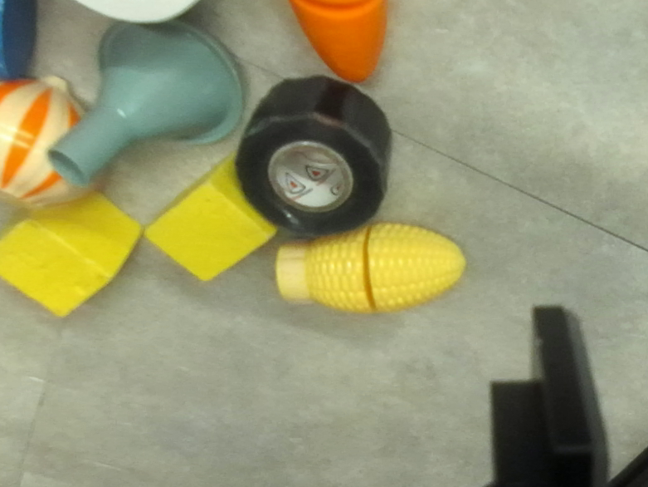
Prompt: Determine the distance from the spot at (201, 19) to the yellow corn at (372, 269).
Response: 113 mm

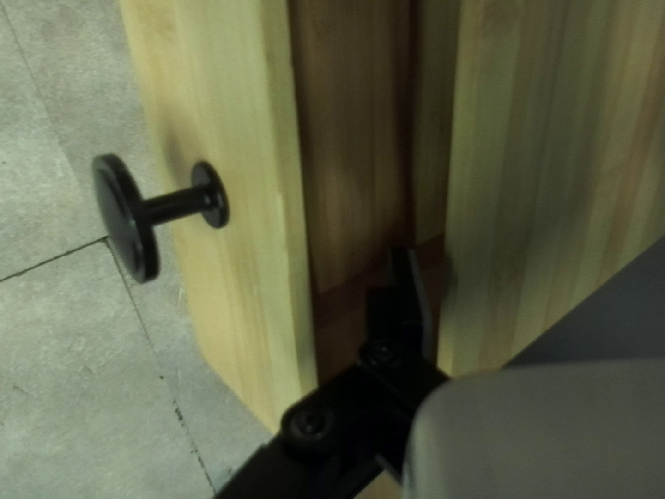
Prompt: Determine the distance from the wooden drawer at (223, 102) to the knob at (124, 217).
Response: 32 mm

